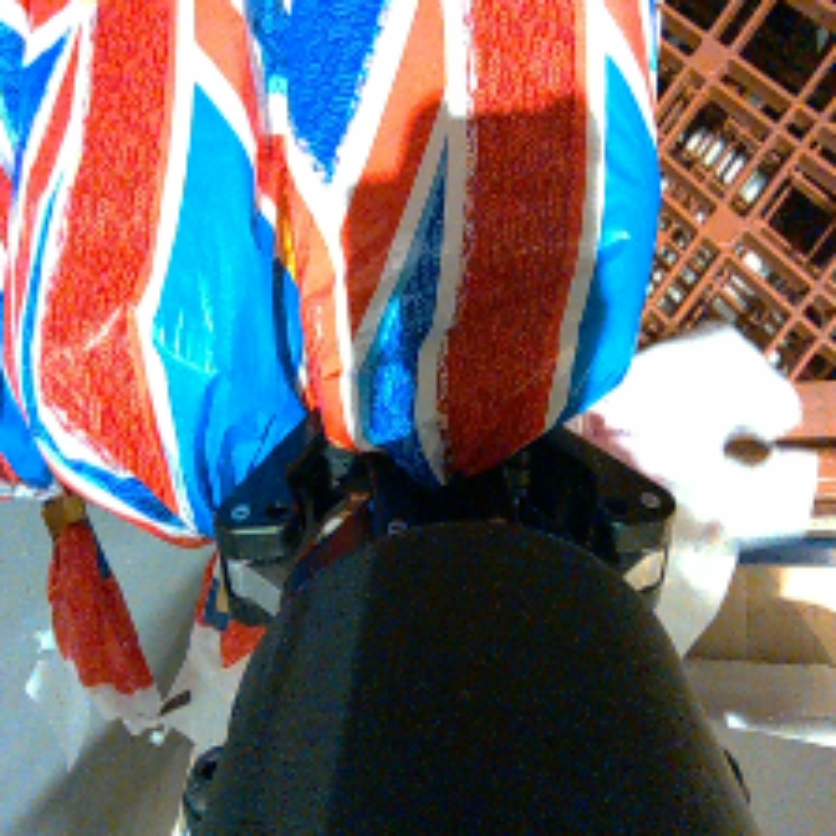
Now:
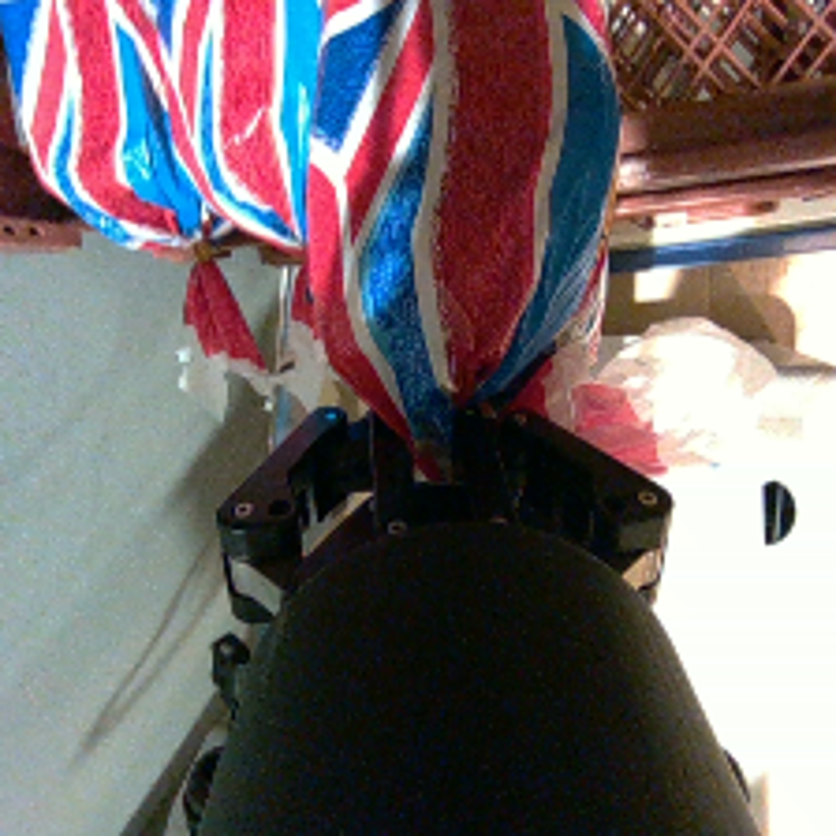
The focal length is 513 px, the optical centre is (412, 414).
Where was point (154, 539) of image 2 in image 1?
out of view
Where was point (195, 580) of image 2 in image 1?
out of view
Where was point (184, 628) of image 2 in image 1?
out of view
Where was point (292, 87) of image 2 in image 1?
[185, 276]
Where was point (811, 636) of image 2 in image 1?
out of view
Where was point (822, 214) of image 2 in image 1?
out of view
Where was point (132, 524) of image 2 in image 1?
out of view
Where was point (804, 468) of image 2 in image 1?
out of view
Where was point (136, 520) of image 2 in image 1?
out of view
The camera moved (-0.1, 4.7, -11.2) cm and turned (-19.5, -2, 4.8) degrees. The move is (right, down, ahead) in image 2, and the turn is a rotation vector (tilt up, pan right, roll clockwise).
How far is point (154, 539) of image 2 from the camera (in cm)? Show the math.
In image 1: out of view, so can't triangulate
Depth by eye ≈ 54.9 cm
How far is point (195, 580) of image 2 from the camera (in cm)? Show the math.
In image 1: out of view, so can't triangulate
Depth by eye ≈ 65.2 cm
